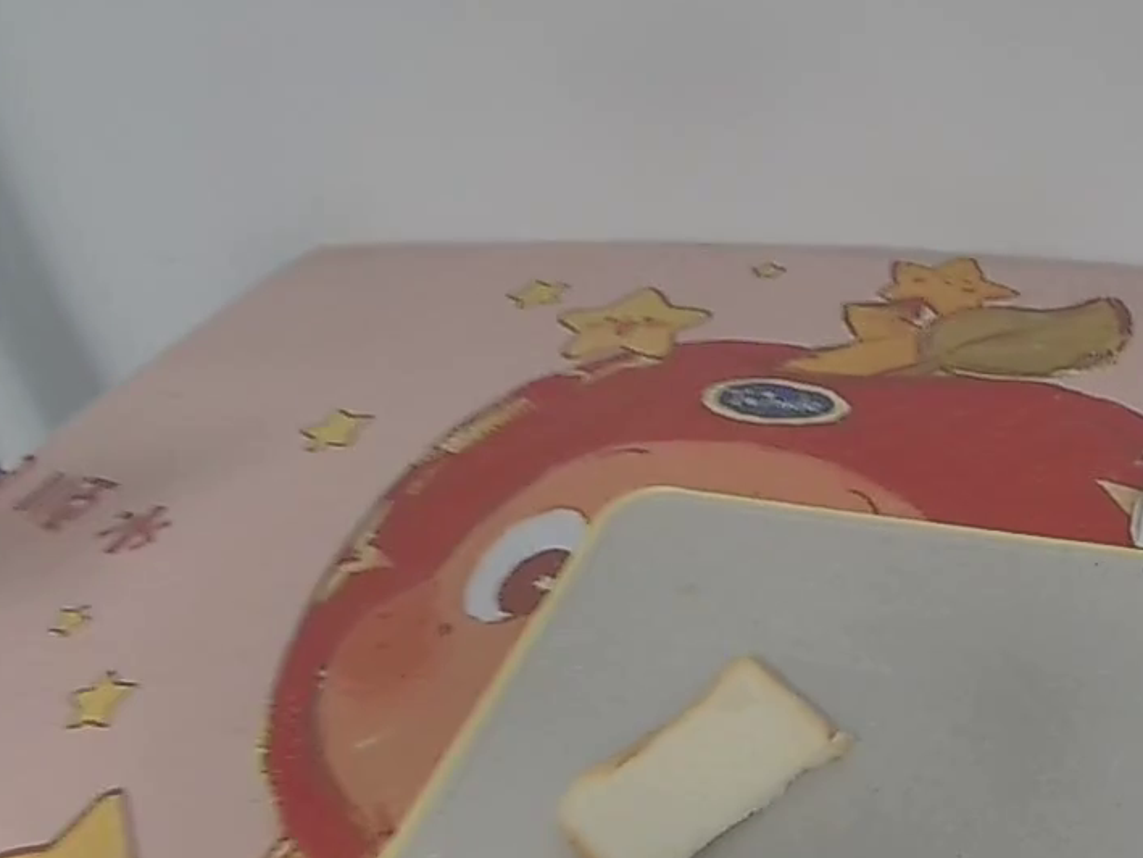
Operator: How wide should I open the fingers to get around the bread @ (721, 765)?
a. 6.2 cm
b. 1.0 cm
c. 3.4 cm
d. 1.8 cm
Robot: c.
Operator: Could you tell me how long the bread @ (721, 765) is in the real world?
a. 15.0 cm
b. 7.6 cm
Robot: b.
Operator: Find the distance between the grey plate @ (1118, 721) and the camera.
a. 4.4 cm
b. 9.7 cm
c. 21.2 cm
d. 46.3 cm
Robot: c.
Operator: the depth at the bread @ (721, 765)?
a. 5.4 cm
b. 11.0 cm
c. 22.3 cm
Robot: c.
